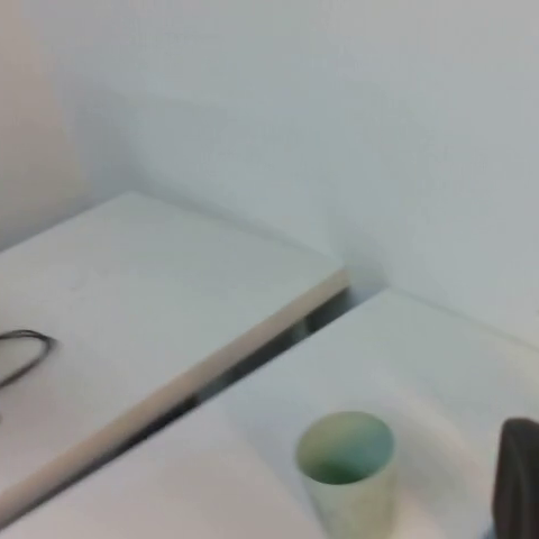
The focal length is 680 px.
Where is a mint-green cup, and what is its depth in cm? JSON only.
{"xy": [345, 451], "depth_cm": 53.7}
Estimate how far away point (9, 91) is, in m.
1.304
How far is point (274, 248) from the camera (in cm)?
103.8
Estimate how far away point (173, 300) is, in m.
0.967
